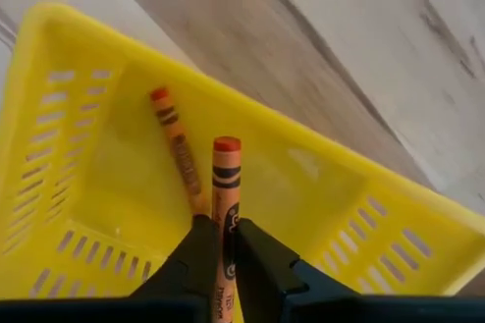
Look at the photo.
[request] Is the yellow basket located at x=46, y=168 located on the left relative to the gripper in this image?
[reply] yes
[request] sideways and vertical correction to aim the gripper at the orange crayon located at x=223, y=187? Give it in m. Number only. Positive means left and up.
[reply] (0.003, 0.019)
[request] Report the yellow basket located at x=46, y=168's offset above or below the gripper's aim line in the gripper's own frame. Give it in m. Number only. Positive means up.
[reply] 0.017
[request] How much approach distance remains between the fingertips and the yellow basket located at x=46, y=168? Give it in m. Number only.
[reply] 0.017
